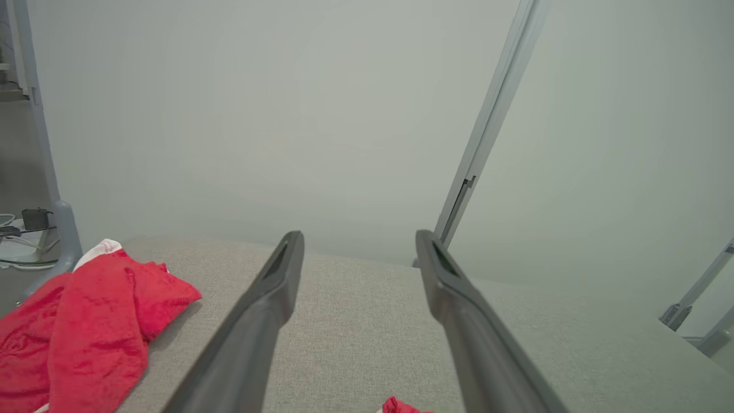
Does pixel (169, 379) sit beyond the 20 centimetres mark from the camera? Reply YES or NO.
YES.

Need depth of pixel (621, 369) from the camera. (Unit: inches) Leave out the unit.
15.0

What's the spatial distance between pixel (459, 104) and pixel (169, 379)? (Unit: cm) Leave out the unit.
69.4

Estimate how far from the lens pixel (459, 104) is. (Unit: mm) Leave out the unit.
648

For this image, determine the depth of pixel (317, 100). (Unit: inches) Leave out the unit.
24.3

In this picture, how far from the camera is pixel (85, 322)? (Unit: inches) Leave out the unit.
8.9

